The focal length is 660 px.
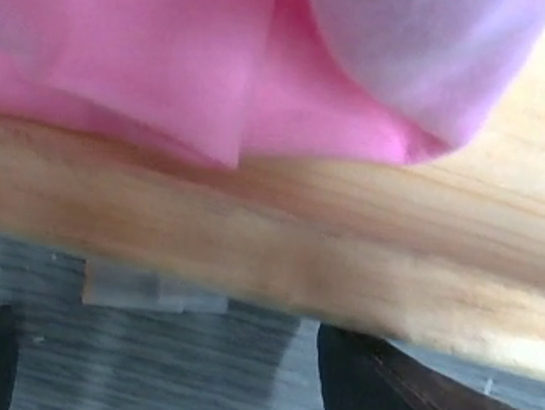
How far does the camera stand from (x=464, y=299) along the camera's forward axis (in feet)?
0.386

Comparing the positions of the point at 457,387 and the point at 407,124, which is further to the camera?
the point at 407,124

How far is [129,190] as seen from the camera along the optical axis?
0.327 feet

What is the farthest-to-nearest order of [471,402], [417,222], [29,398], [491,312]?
1. [417,222]
2. [29,398]
3. [491,312]
4. [471,402]

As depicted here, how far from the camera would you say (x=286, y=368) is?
0.163m

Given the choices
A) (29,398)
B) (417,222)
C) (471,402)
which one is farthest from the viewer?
(417,222)

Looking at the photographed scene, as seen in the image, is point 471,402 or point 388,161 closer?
point 471,402

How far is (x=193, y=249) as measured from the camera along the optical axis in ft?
0.337

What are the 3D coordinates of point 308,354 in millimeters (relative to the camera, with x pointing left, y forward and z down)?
(-9, 164, 37)

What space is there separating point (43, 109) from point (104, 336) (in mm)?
53

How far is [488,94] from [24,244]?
3.94 inches

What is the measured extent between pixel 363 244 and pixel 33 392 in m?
0.085

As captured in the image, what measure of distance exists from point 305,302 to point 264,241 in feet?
0.041

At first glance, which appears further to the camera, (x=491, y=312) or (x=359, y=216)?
(x=359, y=216)

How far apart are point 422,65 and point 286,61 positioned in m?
0.030

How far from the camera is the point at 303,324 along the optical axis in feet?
0.536

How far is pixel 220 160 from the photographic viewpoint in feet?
0.458

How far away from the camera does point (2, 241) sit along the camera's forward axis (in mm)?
141

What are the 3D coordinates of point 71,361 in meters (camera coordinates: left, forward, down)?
(0.046, 0.147, 0.036)

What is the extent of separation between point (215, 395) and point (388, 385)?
63 mm

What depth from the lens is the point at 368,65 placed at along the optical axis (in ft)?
0.385

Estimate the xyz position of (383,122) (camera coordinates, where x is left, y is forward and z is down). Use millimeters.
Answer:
(-23, 150, -18)

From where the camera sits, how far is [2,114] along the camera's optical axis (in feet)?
0.437
